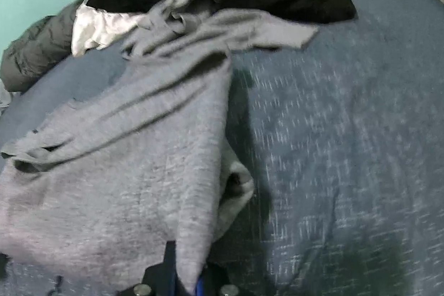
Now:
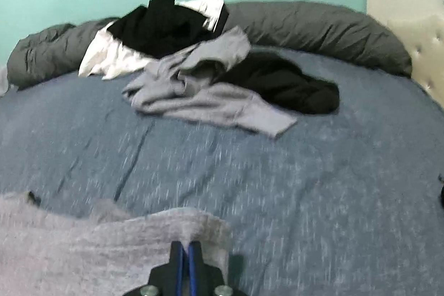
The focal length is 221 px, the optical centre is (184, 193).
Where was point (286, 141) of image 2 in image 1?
[314, 51]
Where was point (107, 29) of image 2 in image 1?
[86, 4]
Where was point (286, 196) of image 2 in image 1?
[335, 110]
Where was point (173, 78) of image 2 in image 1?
[169, 20]
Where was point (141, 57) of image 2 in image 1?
[130, 16]
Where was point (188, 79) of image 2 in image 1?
[184, 16]
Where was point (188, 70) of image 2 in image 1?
[182, 8]
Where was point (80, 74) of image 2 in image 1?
[75, 54]
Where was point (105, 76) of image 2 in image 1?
[100, 46]
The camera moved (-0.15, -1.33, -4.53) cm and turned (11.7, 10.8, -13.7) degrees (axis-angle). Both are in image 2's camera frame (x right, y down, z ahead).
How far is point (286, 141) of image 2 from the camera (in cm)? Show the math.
Match in image 1: (314, 51)
Lens distortion: too large to triangulate
Depth by eye ≈ 28.7 cm
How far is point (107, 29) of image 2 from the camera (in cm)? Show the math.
Match in image 1: (86, 4)
Lens distortion: too large to triangulate
Depth by eye ≈ 54.7 cm
